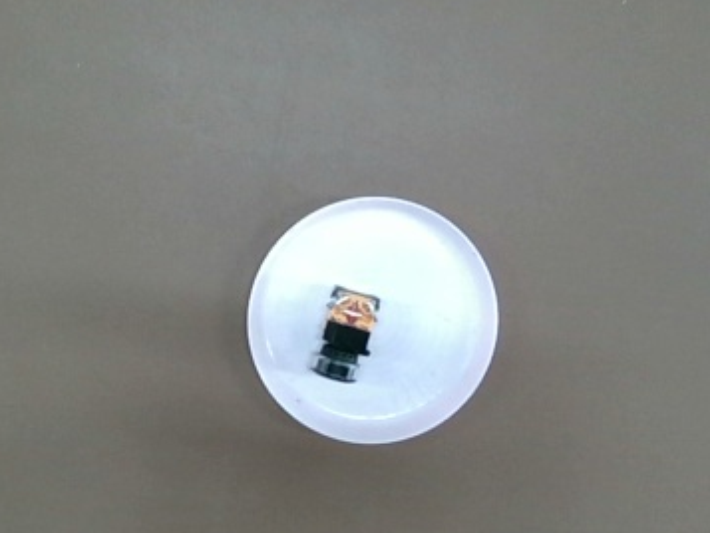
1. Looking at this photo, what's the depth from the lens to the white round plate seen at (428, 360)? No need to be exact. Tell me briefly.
Roughly 0.59 m from the viewpoint.
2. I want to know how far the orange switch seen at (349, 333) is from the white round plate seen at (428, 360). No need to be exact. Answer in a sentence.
It's about 0.07 m.
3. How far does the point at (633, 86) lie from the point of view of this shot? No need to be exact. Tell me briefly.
Approximately 0.59 m.
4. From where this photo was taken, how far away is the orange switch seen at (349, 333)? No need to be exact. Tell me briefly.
Depth: 0.56 m.
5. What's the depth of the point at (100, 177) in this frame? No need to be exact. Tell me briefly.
Roughly 0.56 m from the viewpoint.
